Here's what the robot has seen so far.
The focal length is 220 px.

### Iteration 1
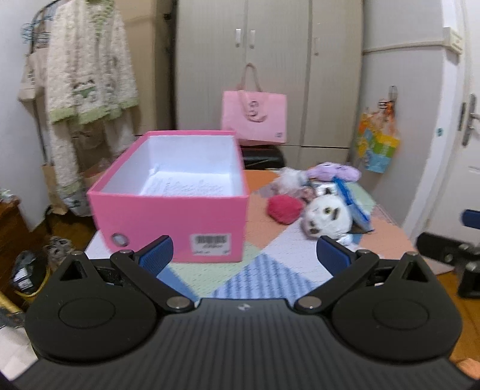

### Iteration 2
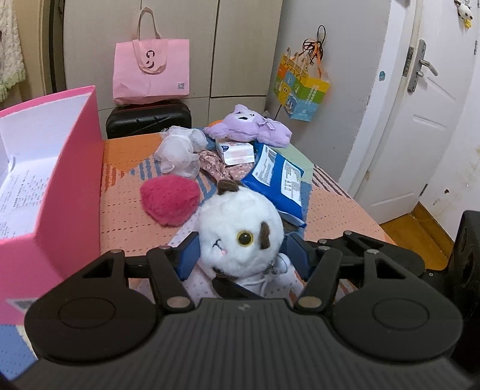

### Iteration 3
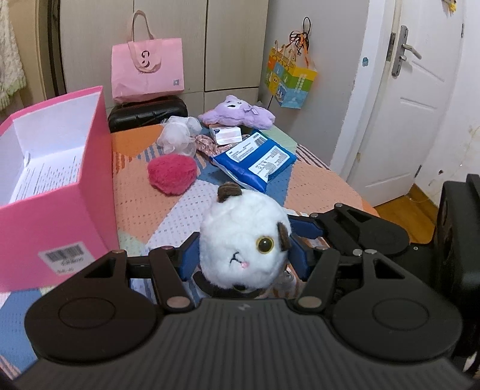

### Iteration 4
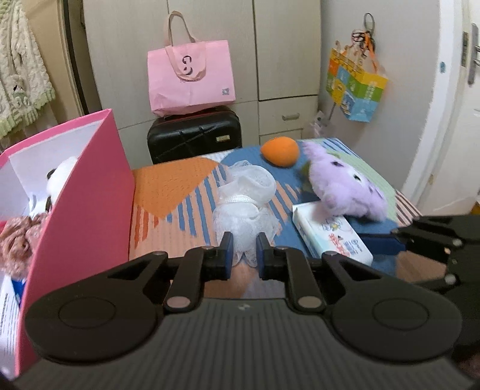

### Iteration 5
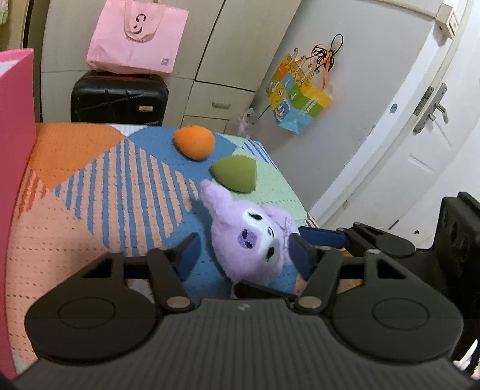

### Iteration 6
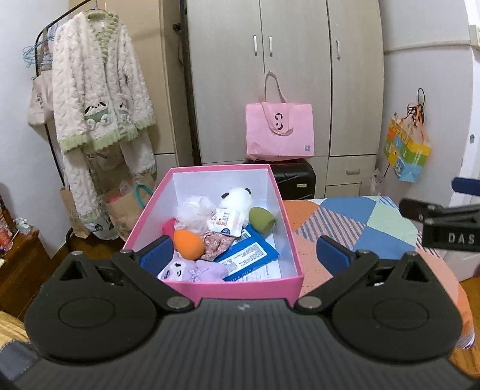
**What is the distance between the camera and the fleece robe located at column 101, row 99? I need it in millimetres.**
751 millimetres.

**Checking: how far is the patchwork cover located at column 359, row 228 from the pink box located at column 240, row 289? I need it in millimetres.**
326 millimetres.

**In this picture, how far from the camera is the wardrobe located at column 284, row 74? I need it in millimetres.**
986 millimetres.

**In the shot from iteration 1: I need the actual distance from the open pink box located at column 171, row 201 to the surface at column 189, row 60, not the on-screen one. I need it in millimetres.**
1017 millimetres.

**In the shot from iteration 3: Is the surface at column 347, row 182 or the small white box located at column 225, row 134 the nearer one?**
The small white box located at column 225, row 134.

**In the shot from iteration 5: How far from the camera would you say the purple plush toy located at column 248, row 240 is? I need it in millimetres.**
156 millimetres.

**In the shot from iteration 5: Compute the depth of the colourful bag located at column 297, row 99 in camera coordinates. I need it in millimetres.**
702 millimetres.

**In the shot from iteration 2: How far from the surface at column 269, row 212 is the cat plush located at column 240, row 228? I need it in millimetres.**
23 millimetres.

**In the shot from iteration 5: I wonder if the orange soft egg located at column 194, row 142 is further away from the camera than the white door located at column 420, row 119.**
No.

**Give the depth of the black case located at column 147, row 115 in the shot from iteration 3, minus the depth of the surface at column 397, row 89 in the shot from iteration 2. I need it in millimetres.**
204 millimetres.

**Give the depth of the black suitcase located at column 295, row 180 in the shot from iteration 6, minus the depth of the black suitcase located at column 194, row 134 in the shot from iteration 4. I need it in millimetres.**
221 millimetres.

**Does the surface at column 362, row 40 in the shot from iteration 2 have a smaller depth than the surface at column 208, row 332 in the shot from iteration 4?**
No.

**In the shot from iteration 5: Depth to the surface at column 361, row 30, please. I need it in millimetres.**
566 millimetres.

